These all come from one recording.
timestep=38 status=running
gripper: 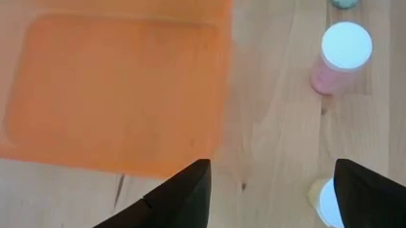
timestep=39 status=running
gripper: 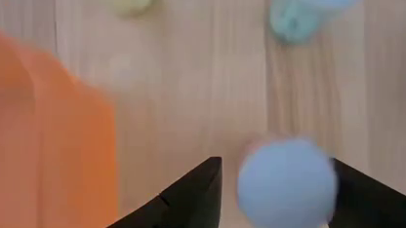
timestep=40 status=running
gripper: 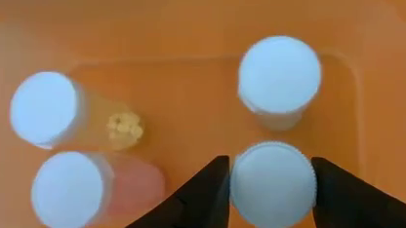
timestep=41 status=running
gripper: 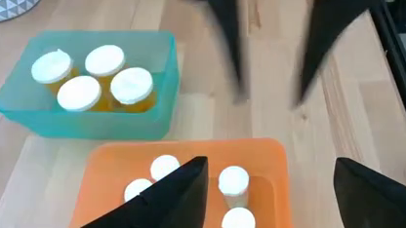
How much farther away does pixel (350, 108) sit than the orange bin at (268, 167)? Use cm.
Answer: 5.7cm
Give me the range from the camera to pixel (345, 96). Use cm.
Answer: 38.8cm
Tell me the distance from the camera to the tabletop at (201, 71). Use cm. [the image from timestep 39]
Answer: 14.8cm
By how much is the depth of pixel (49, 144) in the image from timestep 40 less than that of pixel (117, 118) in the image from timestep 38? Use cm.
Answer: 12.7cm
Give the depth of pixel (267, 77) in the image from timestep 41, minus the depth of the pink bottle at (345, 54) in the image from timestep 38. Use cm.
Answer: 26.5cm
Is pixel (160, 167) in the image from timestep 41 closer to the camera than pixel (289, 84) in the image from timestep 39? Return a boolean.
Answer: false
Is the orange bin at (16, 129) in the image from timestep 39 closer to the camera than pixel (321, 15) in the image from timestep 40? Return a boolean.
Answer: false
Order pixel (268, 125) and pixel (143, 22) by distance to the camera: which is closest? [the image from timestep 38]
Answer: pixel (268, 125)
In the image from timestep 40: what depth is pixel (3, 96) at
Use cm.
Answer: 17.0cm
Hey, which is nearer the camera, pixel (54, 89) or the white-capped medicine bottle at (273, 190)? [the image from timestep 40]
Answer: the white-capped medicine bottle at (273, 190)
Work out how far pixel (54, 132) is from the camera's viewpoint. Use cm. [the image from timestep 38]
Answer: 25.2cm
